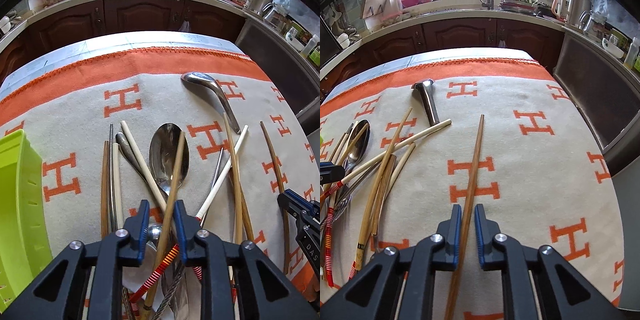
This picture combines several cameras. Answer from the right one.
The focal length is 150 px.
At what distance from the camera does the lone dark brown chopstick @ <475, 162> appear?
The camera sees the lone dark brown chopstick @ <475, 162> at a depth of 5.9 in.
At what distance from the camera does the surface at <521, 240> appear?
The camera sees the surface at <521, 240> at a depth of 4.5 in.
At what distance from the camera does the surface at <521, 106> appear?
The camera sees the surface at <521, 106> at a depth of 7.8 in.
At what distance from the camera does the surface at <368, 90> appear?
The camera sees the surface at <368, 90> at a depth of 9.3 in.
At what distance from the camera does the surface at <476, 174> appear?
The camera sees the surface at <476, 174> at a depth of 5.7 in.
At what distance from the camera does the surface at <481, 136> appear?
The camera sees the surface at <481, 136> at a depth of 6.6 in.
